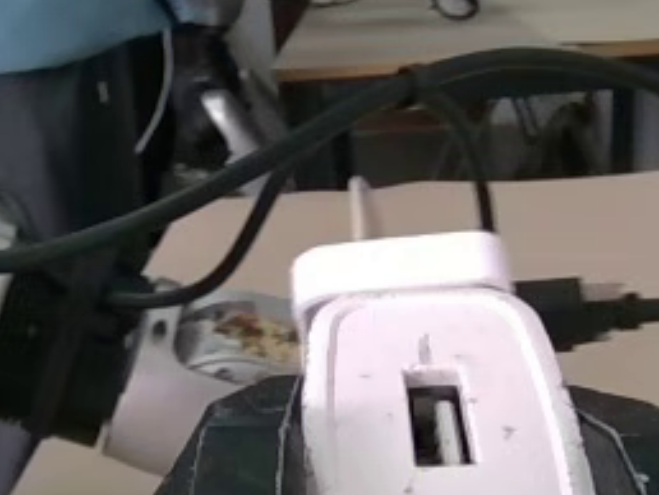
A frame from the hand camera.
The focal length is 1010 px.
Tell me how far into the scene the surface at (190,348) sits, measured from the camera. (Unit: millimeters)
309 mm
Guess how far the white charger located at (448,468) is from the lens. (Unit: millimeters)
79 mm
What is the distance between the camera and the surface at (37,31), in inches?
34.7 in
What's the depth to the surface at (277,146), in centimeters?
23.5 cm
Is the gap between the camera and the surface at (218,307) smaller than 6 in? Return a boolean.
false
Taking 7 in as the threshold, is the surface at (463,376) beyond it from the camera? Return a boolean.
false
